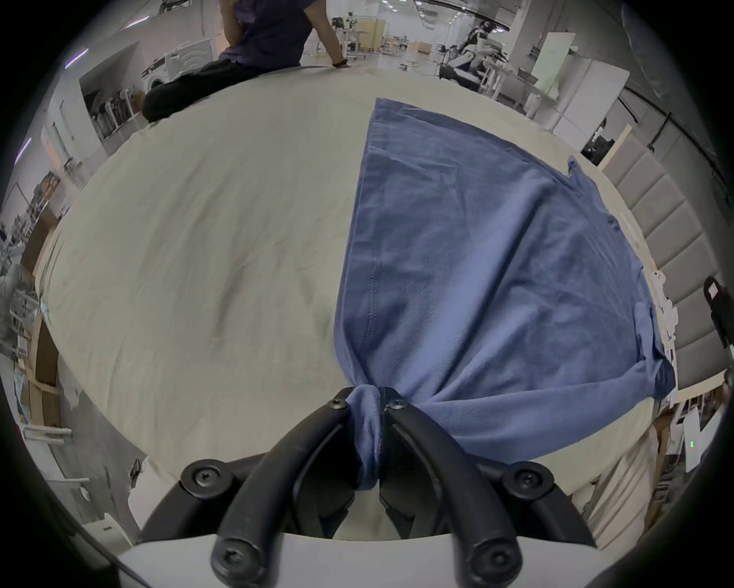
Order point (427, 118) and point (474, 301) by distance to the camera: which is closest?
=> Point (474, 301).
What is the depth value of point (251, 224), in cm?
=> About 16.6 centimeters.
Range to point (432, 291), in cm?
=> About 16.1 centimeters.
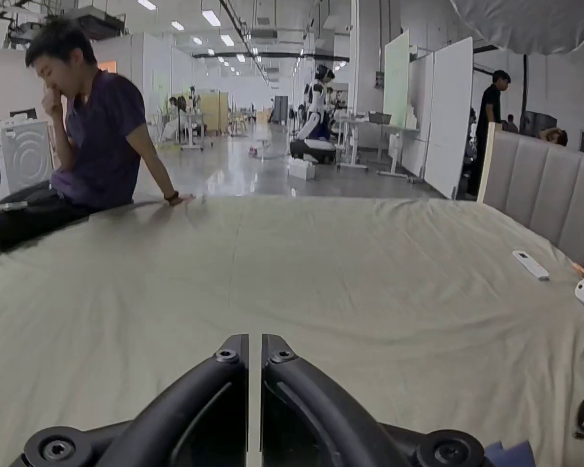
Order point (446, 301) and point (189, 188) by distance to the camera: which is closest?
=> Point (446, 301).
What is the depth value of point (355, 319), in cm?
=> About 41.4 centimeters.
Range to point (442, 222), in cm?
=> About 79.1 centimeters.
